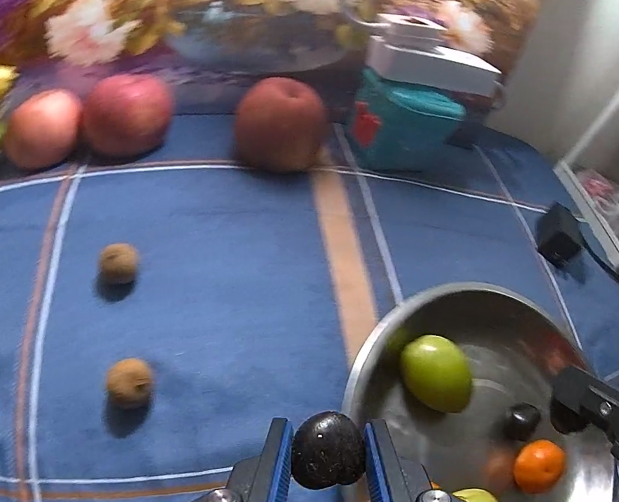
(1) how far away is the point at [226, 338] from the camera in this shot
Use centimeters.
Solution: 20.7 centimeters
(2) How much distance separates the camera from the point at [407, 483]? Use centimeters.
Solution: 7.4 centimeters
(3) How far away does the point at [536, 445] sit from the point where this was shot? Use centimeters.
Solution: 18.4 centimeters
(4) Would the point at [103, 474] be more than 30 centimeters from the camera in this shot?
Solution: Nope
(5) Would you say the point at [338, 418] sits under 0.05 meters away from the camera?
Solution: Nope
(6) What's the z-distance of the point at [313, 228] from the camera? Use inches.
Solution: 10.8 inches
